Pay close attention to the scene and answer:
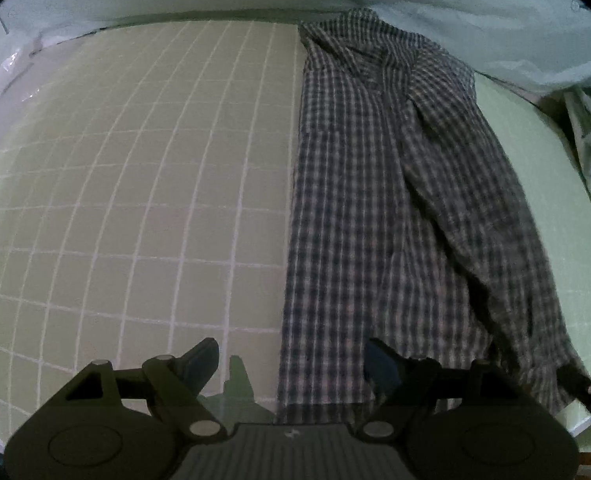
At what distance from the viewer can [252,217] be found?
0.645 ft

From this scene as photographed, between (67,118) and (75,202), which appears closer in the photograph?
(75,202)

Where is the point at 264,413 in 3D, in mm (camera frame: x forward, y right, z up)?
(142, -17, -97)

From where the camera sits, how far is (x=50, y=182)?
186mm

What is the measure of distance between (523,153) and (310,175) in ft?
1.15

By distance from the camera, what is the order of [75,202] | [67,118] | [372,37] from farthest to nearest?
[372,37] > [67,118] > [75,202]

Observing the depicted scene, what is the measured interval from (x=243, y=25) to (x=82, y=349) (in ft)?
1.45

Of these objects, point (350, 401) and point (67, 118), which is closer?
point (350, 401)

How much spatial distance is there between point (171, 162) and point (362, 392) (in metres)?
0.21

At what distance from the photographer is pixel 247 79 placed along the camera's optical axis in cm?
26.9

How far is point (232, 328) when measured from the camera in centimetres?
16.2

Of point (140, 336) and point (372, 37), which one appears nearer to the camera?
point (140, 336)

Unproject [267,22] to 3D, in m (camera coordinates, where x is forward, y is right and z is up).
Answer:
(0.353, -0.040, 0.338)

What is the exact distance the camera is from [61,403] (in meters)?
0.05

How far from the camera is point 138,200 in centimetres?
19.0

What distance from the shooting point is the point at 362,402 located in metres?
0.15

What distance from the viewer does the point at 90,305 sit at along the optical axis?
152 mm

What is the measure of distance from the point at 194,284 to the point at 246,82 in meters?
0.21

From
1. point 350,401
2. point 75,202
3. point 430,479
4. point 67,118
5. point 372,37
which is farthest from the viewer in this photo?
point 372,37

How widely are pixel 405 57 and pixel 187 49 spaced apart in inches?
10.66

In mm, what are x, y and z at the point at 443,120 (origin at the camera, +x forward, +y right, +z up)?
(215, 129, 107)

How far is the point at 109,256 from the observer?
168 mm

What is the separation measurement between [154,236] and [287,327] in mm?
107
